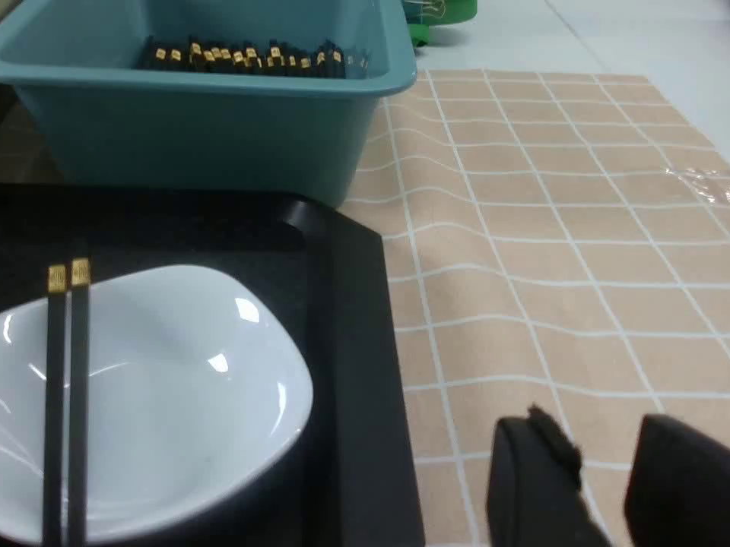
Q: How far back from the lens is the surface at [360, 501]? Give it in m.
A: 0.233
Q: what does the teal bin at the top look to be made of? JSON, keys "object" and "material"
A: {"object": "teal bin", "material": "plastic"}
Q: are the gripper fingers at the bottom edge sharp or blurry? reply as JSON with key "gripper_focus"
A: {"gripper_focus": "blurry"}
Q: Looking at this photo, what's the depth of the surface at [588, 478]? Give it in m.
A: 0.282
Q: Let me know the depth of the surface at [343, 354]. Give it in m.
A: 0.286
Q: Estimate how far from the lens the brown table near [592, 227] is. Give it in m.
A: 0.425
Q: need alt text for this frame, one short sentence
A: A pair of black chopsticks with gold tips rests across a white bowl on a black tray, with a teal bin behind it.
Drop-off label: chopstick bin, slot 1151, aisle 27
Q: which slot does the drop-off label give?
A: slot 1151
